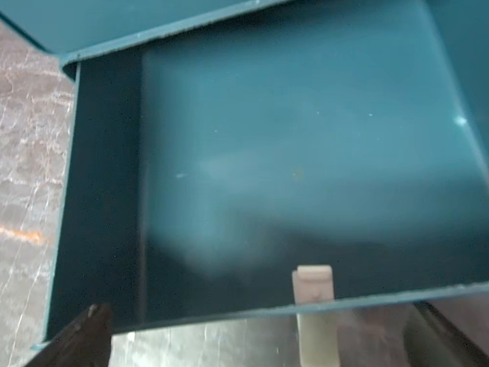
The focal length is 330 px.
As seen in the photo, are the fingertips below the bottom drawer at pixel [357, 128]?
yes
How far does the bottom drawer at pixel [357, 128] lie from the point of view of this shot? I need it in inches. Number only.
6.7
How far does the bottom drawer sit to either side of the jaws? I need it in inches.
right 2.1
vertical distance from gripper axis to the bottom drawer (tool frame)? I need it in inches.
up 0.6
